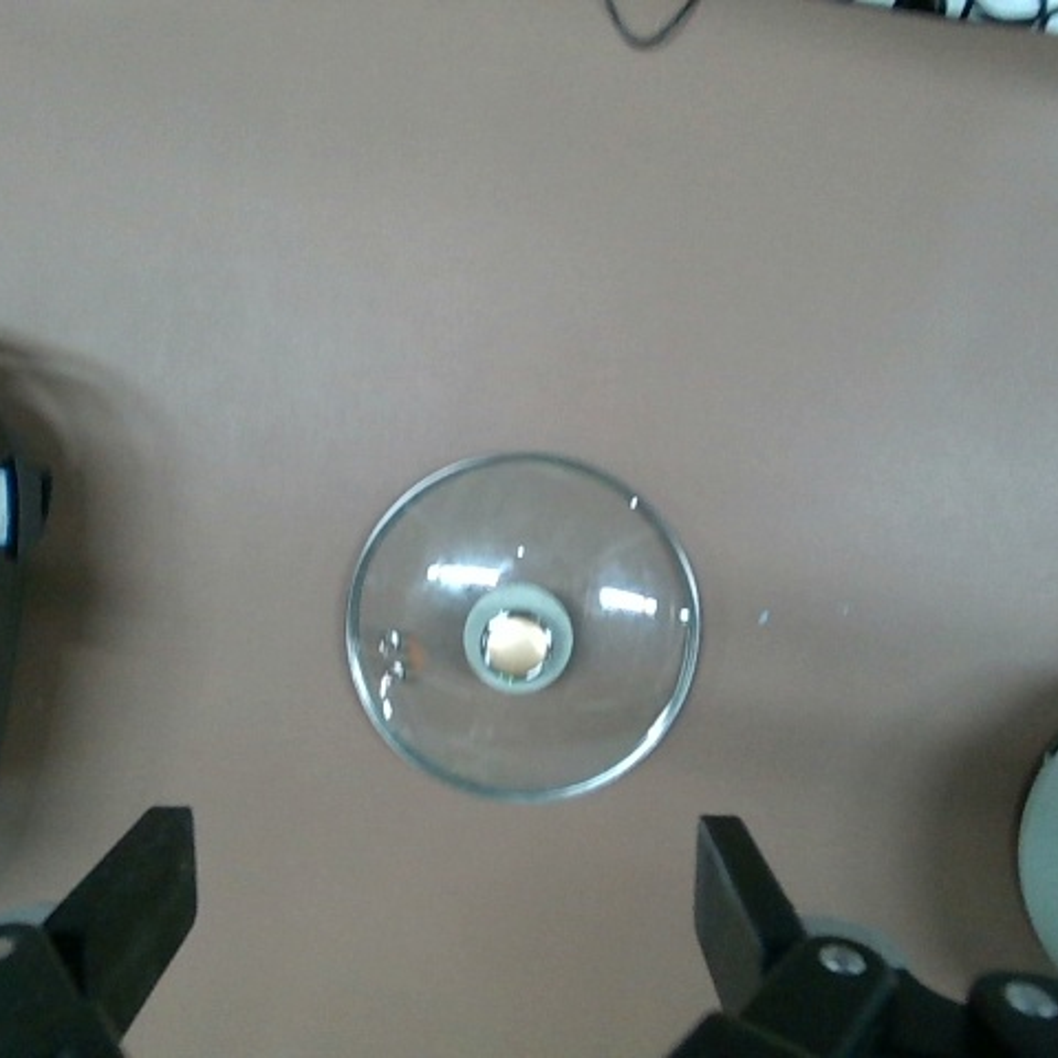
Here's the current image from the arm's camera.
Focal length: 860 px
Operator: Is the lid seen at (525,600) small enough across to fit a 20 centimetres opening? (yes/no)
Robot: no
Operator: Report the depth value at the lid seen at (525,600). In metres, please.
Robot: 0.542
